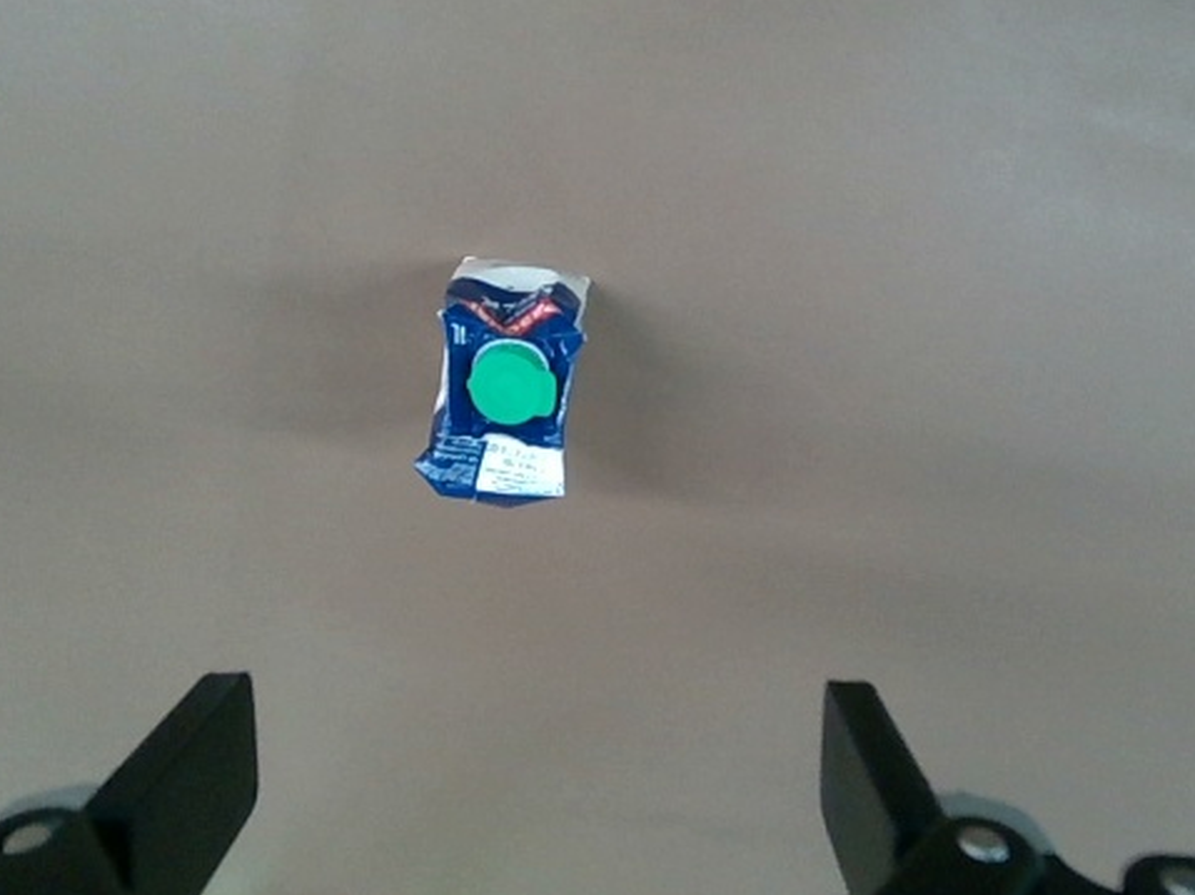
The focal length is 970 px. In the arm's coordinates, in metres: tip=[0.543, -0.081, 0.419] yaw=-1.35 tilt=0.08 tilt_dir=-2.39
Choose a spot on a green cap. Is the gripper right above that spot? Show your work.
Green cap: pixel (510, 380)
Going straight down, the gripper lands at: (557, 401)
Offset right in the image ≈ -0.020 m
Offset up in the image ≈ 0.009 m
Image right, in the arm's axes = (cos(yaw), sin(yaw)) = (cos(-1.35), sin(-1.35)) = (0.219, -0.976)
Image up, in the arm's axes = (-sin(yaw), cos(yaw)) = (0.976, 0.219)
Move = offset right * image right + offset up * image up = -0.020 * (0.219, -0.976) + 0.009 * (0.976, 0.219) = (0.004, 0.021) m
Goal = tip + move = (0.543, -0.081) + (0.004, 0.021) = (0.547, -0.060) m
Distance to move = sqrt(0.004^2 + 0.021^2) = 0.021 m
Lined up (within 0.02 m)? 0.021 >= 0.02, so no
